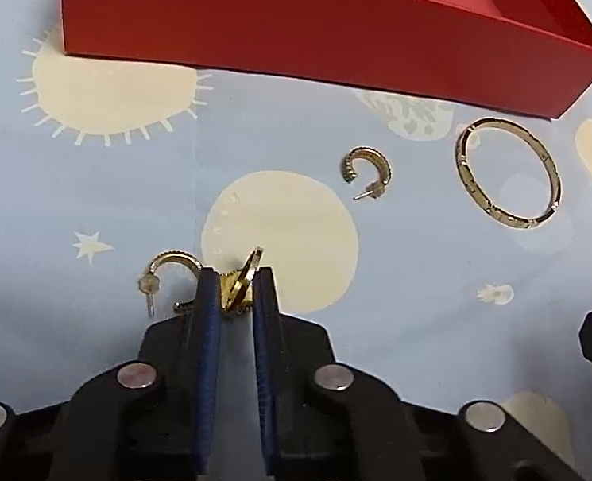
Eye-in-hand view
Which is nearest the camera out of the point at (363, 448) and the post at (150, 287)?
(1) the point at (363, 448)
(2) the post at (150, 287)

1

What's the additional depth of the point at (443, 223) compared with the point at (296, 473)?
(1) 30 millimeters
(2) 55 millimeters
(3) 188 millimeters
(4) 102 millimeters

4

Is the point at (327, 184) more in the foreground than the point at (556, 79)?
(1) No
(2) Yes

2

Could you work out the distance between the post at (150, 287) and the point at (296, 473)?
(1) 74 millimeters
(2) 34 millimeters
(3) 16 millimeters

1

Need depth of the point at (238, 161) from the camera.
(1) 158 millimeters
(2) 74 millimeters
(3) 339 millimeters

1

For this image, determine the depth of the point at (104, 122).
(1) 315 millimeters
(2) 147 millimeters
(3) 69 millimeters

2

